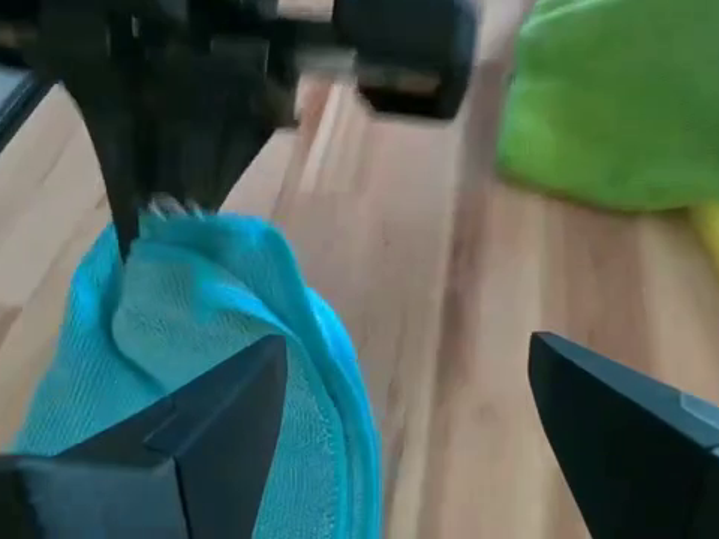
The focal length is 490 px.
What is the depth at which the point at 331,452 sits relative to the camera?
6.49 inches

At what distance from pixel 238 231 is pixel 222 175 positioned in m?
0.026

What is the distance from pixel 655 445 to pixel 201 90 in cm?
13.9

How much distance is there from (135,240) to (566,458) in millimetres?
144

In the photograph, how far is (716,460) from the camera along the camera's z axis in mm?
57

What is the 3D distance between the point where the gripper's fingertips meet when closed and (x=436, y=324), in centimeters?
10.8

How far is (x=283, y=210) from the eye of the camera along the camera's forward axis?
26.6 centimetres

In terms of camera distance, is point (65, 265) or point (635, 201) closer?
point (635, 201)

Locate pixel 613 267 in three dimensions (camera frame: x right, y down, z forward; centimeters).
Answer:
(11.3, -0.1, 21.5)

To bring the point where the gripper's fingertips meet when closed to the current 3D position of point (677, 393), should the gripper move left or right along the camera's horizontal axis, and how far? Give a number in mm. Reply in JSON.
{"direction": "right", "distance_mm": 39}

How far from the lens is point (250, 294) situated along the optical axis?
6.07 inches

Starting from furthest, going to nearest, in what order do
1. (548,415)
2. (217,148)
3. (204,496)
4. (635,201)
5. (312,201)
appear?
1. (312,201)
2. (635,201)
3. (217,148)
4. (548,415)
5. (204,496)

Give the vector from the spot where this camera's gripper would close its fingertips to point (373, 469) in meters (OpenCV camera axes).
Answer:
(-0.006, 0.051, 0.060)

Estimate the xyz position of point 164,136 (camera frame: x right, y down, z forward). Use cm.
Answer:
(-6.3, -4.3, 15.6)

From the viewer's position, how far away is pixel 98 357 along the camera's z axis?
0.178m

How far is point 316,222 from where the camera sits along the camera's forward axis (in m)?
0.257

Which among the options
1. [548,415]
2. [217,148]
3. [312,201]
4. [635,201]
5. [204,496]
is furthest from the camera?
[312,201]

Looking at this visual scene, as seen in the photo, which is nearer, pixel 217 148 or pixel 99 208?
pixel 217 148

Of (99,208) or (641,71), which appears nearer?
(641,71)

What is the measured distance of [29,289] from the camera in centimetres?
26.4

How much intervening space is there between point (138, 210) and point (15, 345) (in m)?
0.144

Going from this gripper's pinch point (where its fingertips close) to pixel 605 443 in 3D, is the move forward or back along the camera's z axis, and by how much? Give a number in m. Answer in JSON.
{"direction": "back", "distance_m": 0.032}

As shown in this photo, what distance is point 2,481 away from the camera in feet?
0.114

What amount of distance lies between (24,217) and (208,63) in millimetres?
231

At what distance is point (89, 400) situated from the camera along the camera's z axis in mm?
175

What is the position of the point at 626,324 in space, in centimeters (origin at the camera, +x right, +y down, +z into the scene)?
(11.1, 2.3, 20.1)

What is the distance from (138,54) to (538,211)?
0.603 feet
